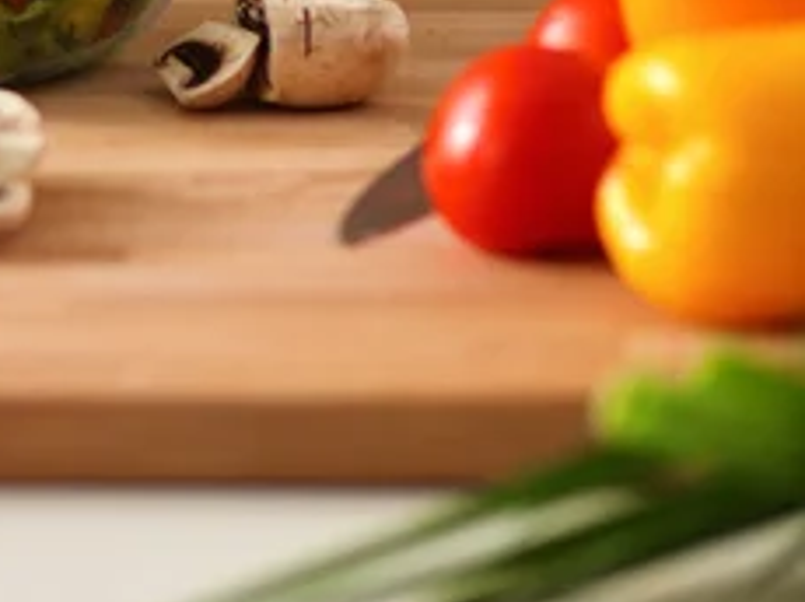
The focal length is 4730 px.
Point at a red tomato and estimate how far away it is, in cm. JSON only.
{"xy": [519, 152], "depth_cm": 115.9}
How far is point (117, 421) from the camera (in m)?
1.094
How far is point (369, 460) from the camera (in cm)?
109.8
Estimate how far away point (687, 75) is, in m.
1.122
